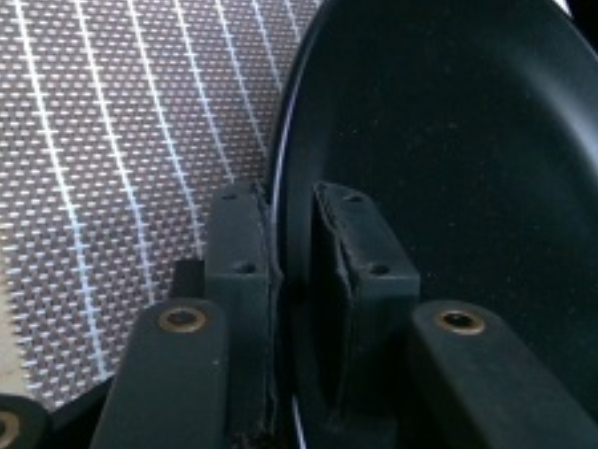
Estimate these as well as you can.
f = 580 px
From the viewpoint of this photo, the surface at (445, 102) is 0.187 m away.
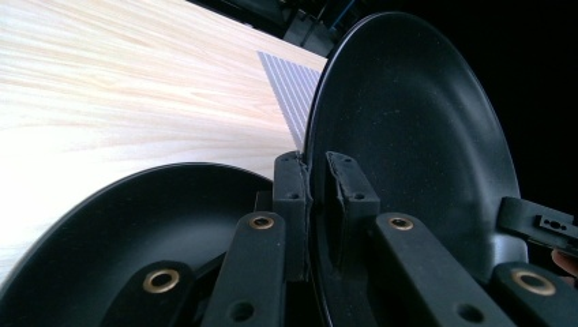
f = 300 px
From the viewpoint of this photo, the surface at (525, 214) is 0.205 m away.
